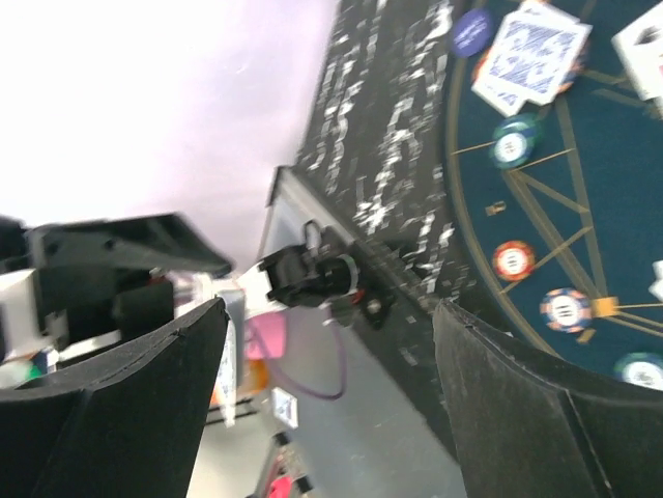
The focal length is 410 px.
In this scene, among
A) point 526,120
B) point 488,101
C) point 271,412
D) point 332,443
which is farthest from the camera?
point 271,412

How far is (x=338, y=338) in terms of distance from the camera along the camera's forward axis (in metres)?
0.707

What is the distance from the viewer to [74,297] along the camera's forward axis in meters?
0.287

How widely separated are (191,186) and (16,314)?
539 millimetres

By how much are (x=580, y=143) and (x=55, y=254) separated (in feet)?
1.394

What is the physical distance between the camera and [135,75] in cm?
62.3

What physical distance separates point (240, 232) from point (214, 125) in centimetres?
25.7

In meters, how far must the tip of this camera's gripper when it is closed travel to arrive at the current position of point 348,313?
0.536

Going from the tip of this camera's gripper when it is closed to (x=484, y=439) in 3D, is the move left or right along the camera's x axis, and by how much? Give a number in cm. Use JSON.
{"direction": "right", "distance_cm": 3.8}

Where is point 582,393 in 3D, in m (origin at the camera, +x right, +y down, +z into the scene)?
(0.040, 0.023, 0.065)

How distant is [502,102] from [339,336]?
0.451m

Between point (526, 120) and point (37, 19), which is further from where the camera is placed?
point (37, 19)

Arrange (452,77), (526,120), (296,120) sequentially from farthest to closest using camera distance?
(296,120) > (452,77) > (526,120)

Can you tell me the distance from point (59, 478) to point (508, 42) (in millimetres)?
460

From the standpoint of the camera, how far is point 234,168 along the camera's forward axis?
2.627 ft

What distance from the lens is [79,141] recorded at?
63.9 centimetres

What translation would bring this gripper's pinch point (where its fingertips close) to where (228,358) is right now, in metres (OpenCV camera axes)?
(-0.059, 0.042, 0.090)

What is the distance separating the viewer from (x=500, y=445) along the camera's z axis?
0.088m

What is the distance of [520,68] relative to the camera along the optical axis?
1.251 ft

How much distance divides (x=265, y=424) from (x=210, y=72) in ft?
2.597

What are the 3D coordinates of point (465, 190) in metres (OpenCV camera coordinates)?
(0.153, -0.072, 0.465)

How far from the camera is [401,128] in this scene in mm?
549

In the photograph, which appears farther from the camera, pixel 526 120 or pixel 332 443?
pixel 332 443

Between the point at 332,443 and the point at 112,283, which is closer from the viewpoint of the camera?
the point at 112,283

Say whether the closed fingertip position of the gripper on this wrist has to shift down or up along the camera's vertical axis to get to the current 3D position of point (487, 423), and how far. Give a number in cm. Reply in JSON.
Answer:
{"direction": "down", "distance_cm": 2.1}

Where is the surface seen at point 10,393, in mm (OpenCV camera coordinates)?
(-49, 21, 61)

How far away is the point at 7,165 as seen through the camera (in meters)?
0.612
